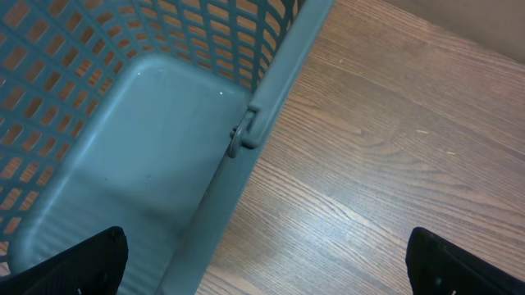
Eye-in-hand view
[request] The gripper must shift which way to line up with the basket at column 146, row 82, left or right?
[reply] left
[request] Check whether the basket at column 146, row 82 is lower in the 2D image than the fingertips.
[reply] no
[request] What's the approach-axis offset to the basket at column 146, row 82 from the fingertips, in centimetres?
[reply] 35.1cm
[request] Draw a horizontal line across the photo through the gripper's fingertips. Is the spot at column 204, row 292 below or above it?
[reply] below
